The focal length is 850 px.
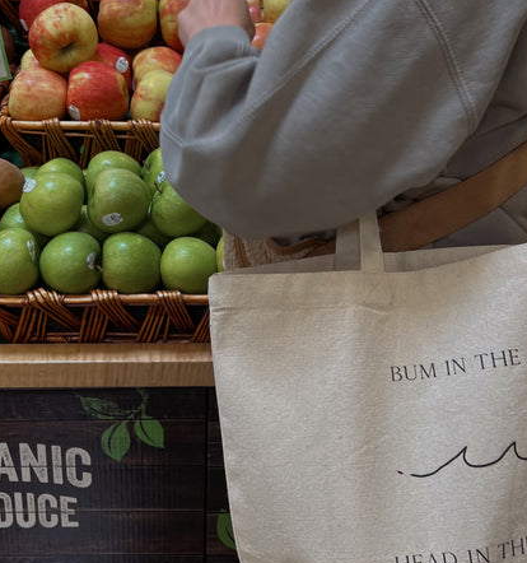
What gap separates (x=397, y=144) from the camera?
0.86m

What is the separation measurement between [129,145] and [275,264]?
32.6 inches

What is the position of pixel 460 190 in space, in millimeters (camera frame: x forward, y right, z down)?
(975, 221, -103)

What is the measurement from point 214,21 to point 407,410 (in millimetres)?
493

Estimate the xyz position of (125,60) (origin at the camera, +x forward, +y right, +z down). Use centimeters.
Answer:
(188, -31, -49)

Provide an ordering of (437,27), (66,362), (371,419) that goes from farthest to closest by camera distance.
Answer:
(66,362) > (371,419) > (437,27)

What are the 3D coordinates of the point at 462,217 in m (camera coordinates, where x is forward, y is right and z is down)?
(0.99, 0.23, -0.07)

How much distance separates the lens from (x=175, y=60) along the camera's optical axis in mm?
1880

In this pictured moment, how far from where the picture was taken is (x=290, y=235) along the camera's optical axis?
1035 millimetres

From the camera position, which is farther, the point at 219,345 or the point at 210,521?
the point at 210,521

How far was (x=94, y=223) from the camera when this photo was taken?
60.0 inches

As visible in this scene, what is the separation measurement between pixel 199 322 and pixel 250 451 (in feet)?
1.80

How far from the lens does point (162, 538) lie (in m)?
1.65

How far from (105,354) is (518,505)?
774 millimetres

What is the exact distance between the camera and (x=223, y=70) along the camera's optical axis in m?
0.87

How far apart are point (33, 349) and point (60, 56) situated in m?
0.66

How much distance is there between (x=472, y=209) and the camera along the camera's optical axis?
984mm

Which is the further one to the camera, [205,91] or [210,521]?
[210,521]

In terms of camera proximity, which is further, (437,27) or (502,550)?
(502,550)

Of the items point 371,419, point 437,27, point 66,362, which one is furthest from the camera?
point 66,362

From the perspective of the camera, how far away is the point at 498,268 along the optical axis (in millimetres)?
951

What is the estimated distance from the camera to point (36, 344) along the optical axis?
1.50 m

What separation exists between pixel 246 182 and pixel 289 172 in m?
0.05
